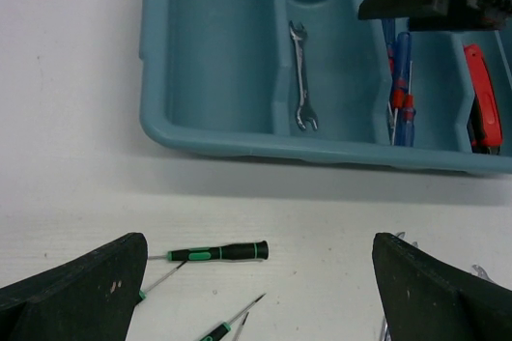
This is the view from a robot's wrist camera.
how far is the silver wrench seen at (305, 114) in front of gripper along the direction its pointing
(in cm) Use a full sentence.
To be level with the silver wrench seen at (305, 114), the gripper must still advance 28.3 cm.
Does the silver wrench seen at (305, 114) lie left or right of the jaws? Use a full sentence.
The silver wrench seen at (305, 114) lies to the gripper's right.
